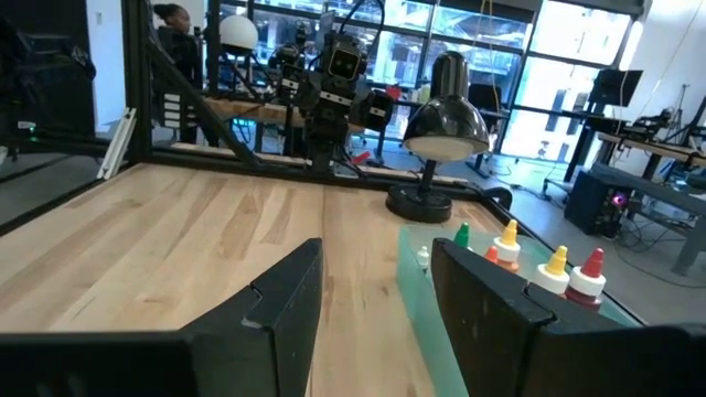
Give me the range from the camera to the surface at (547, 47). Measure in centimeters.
Its depth is about 436.7 centimeters.
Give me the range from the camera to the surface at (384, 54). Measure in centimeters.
Its depth is about 422.0 centimeters.
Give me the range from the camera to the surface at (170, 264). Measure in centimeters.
Its depth is about 41.2 centimeters.
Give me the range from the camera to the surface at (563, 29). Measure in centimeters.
Its depth is about 431.1 centimeters.
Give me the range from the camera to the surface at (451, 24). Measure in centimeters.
Its depth is about 417.9 centimeters.
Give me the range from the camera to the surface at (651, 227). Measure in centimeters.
Its depth is about 366.3 centimeters.
